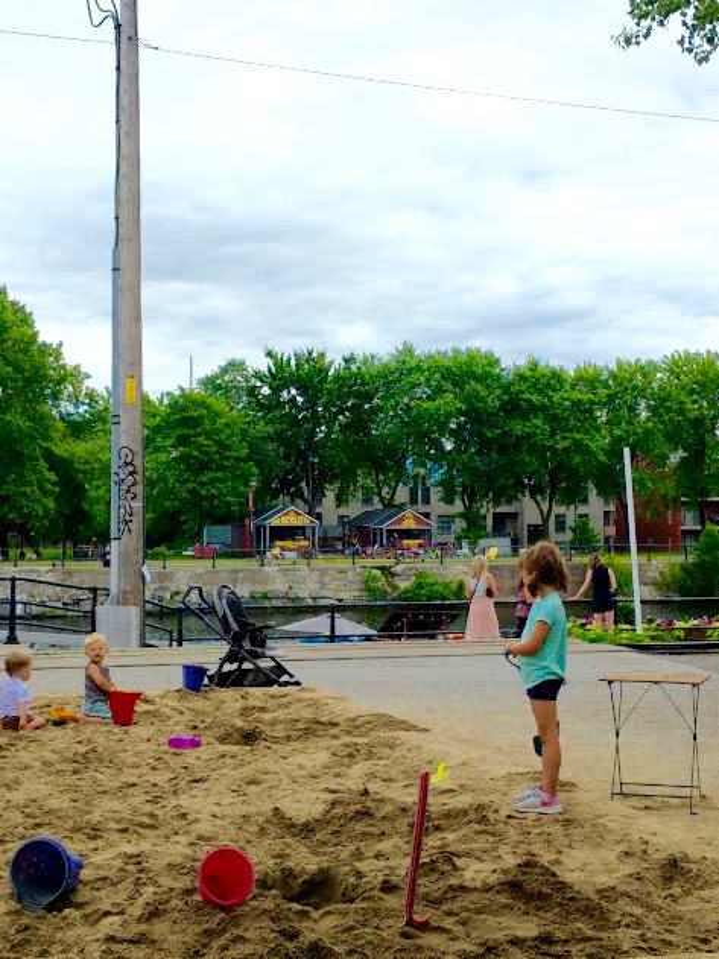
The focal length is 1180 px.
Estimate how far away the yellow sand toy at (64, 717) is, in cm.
1015.6
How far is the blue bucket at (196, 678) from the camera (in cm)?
1213.3
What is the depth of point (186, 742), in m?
9.148
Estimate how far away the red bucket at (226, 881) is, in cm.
516.8
